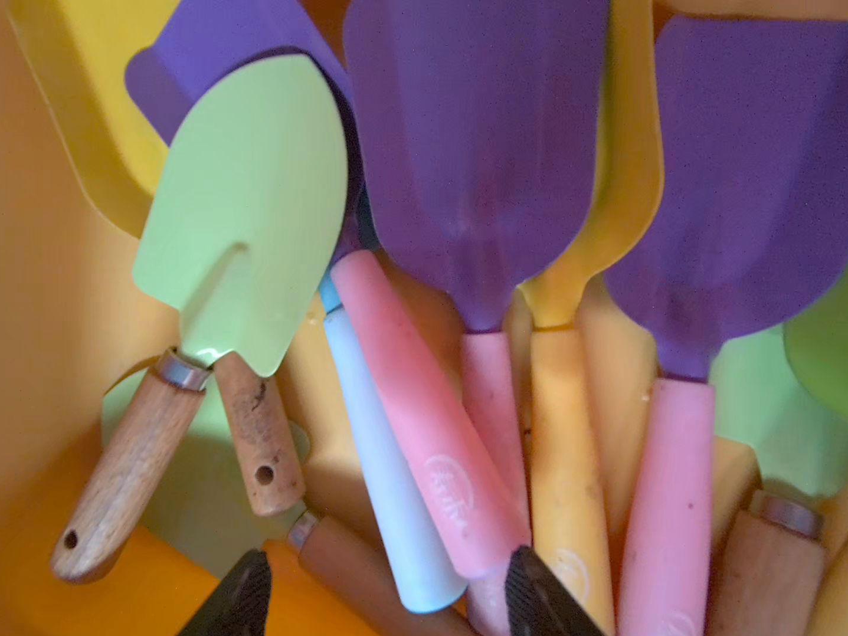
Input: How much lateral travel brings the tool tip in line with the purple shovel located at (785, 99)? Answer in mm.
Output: Right: 108 mm.
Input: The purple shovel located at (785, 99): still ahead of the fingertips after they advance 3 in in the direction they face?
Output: No.
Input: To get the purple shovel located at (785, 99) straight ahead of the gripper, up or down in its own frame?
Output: Up.
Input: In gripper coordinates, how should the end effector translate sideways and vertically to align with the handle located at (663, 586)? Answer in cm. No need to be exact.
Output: Right: 9 cm, down: 3 cm.
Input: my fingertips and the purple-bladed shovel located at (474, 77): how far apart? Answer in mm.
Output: About 128 mm.
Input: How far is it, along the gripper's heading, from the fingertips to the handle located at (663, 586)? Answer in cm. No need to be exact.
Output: About 2 cm.
